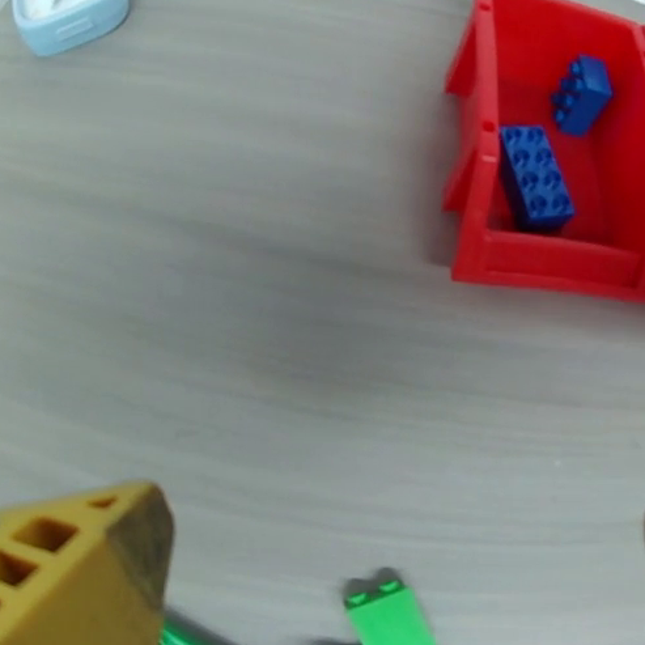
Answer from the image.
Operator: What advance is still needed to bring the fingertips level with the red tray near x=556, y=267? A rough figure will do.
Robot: 19 centimeters.
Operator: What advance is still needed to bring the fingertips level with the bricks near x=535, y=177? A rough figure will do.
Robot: 24 centimeters.
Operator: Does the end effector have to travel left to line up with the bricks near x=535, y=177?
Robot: Nope.
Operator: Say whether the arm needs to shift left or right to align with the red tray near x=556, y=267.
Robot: Right.
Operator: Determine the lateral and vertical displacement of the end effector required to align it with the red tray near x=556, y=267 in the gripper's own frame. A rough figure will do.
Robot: 8 centimeters to the right, 5 centimeters down.
